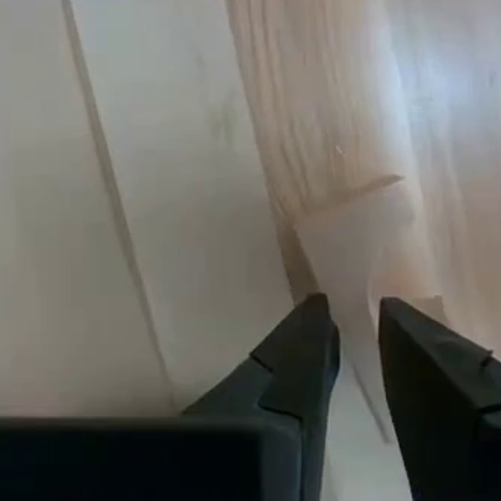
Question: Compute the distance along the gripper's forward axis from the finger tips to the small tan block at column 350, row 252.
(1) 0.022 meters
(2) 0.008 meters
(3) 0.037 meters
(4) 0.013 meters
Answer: (3)

